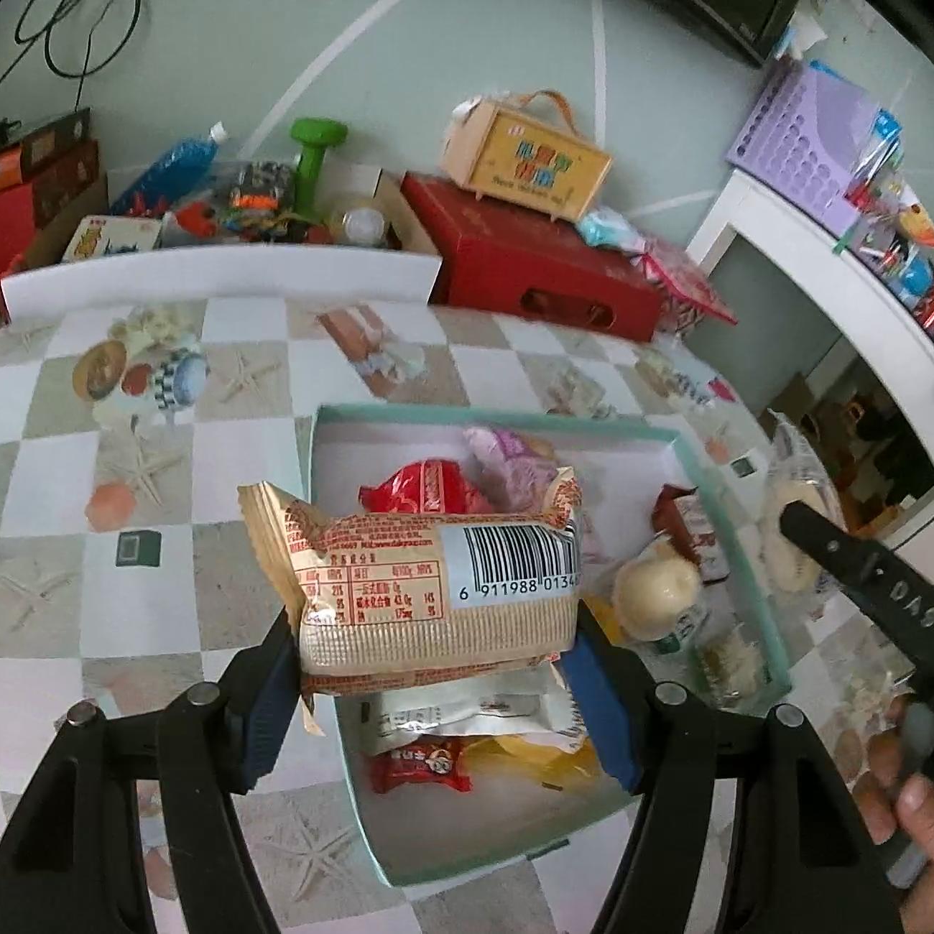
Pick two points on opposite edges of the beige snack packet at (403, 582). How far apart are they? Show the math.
Real size ≈ 7.2 cm
Edge pixels: (276, 589), (579, 574)
Size in the image = √((579 - 276)² + (589 - 574)²) = 303 px
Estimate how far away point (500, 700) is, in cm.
14.8
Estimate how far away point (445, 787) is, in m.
0.17
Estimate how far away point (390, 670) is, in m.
0.09
